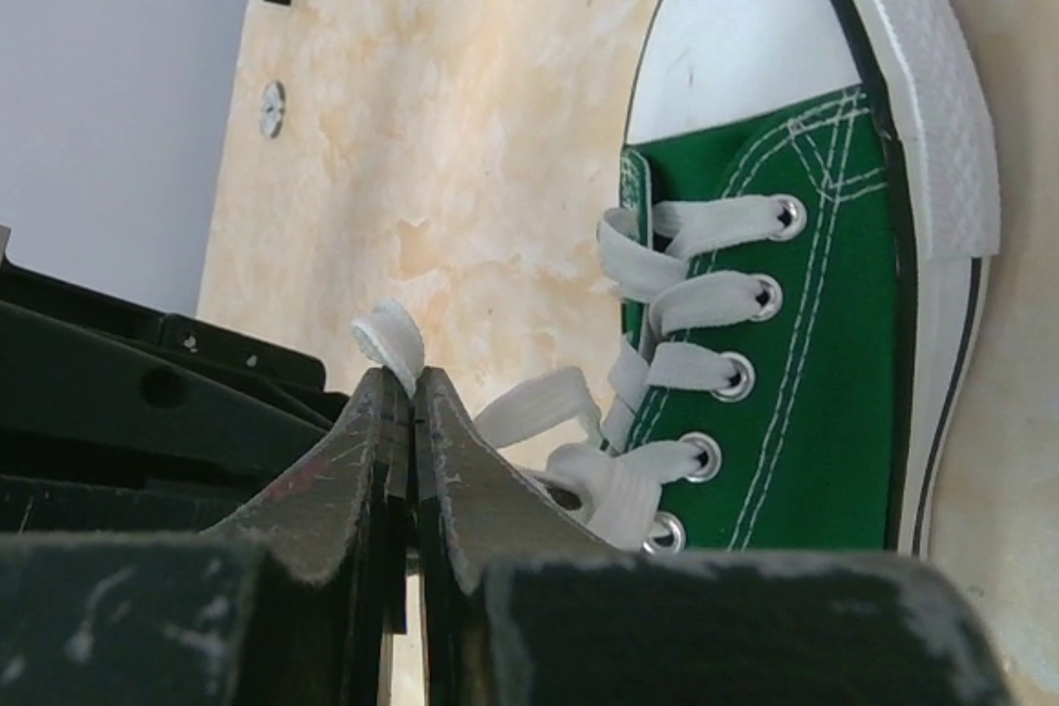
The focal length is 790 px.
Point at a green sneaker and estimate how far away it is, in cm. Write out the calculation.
Pixel: (800, 229)
Endpoints: (623, 177), (975, 330)
Span in the image = √((975 − 623)² + (330 − 177)²) = 384 px
Actual span ≈ 8.1 cm
Depth = focal length × actual span / span in the image = 790 × 8.1 / 384 = 16.7 cm
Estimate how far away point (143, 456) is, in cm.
14.3
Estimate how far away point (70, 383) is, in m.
0.14
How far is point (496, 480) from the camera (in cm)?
9.0
